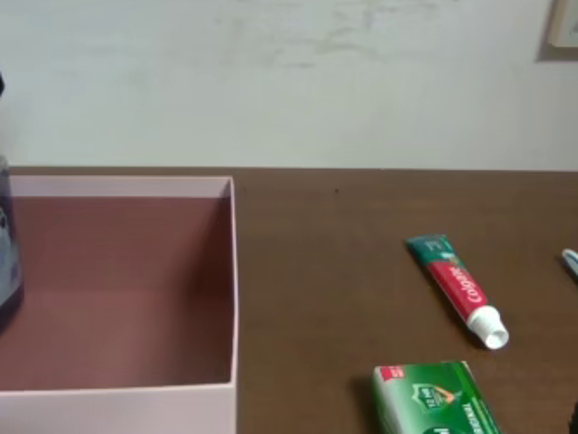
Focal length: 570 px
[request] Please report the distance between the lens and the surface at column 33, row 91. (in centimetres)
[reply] The camera is 57.1 centimetres from the surface at column 33, row 91.
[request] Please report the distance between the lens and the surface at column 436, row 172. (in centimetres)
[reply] The camera is 64.6 centimetres from the surface at column 436, row 172.
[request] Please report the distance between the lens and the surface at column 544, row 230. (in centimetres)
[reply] The camera is 53.7 centimetres from the surface at column 544, row 230.
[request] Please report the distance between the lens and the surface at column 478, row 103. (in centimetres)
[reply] The camera is 62.5 centimetres from the surface at column 478, row 103.
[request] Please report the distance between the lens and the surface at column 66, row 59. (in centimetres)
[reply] The camera is 55.8 centimetres from the surface at column 66, row 59.
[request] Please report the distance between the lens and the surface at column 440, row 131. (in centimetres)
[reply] The camera is 63.6 centimetres from the surface at column 440, row 131.
